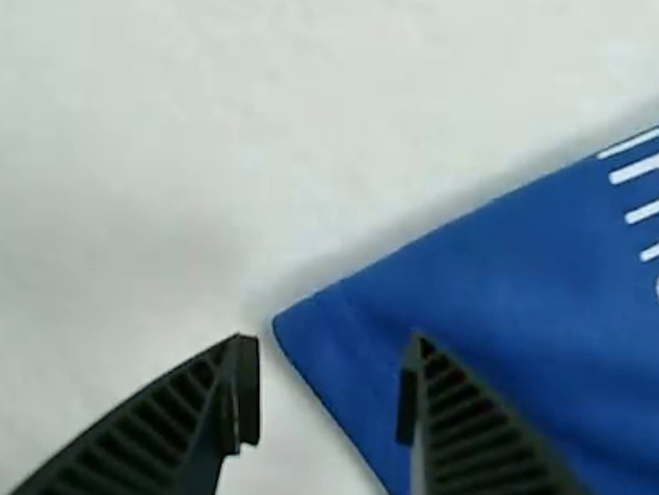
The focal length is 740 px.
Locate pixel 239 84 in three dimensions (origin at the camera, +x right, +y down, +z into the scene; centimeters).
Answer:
(-1.9, -3.5, 15.8)

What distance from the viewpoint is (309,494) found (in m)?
0.19

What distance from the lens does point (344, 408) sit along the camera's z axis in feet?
0.59

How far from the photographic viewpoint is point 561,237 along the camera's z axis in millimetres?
163

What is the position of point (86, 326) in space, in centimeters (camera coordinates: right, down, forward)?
(-5.8, 1.9, 17.4)

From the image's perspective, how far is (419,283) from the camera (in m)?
0.17

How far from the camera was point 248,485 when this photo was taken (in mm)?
187

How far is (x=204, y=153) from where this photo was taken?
6.39 inches

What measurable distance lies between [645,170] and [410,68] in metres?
0.05

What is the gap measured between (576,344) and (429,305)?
0.03m

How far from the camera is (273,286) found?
17.1 cm

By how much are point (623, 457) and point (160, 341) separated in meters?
0.11

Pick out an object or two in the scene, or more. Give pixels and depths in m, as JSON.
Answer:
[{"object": "blue shirt", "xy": [622, 403], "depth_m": 0.169}, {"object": "bare bench", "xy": [15, 106], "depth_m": 0.159}]

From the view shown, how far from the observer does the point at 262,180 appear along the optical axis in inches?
6.45

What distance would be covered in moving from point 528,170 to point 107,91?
0.304ft
